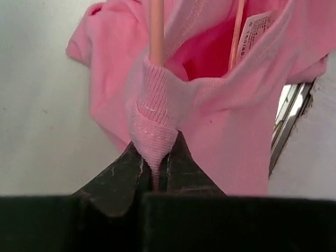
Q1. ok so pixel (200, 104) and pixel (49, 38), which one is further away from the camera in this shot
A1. Pixel (49, 38).

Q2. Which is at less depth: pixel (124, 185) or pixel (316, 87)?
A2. Pixel (124, 185).

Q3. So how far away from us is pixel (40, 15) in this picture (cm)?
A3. About 37.1 centimeters.

